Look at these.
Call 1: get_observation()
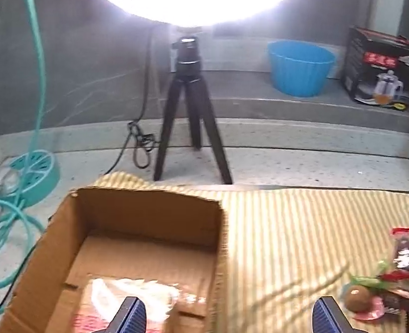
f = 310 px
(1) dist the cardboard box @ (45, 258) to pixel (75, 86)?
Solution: 31 cm.
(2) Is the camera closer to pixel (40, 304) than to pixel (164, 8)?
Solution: Yes.
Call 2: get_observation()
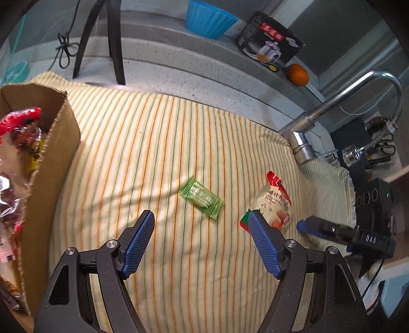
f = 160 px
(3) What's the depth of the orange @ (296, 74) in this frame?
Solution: 31 cm.
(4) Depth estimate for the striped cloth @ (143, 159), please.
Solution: 16 cm.
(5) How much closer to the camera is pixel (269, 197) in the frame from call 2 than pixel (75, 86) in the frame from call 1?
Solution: 27 cm.
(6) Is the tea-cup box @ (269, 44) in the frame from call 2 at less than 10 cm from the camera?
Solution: No.
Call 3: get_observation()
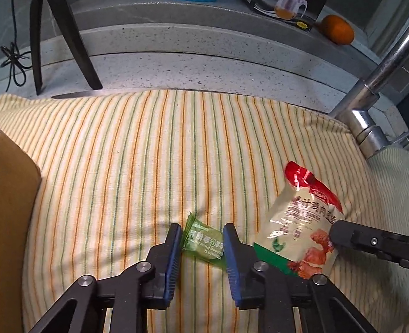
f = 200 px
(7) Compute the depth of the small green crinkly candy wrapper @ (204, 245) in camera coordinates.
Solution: 12 cm.
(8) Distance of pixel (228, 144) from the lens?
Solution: 16 cm.
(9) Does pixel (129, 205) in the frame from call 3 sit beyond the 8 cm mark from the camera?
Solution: Yes.
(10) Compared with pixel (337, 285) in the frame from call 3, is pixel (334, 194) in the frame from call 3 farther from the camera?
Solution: Yes.
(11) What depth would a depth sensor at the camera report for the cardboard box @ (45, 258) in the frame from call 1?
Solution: 26 cm.
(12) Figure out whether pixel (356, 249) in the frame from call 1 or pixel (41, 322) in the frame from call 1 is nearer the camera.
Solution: Pixel (41, 322) in the frame from call 1.
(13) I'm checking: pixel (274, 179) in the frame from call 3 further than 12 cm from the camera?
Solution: Yes.
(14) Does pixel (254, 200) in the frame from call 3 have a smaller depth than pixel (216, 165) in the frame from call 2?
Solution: Yes.
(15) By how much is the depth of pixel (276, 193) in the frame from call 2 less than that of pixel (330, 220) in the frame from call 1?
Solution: 14 cm.
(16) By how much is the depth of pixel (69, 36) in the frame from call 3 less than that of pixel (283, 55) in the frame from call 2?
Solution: 11 cm.
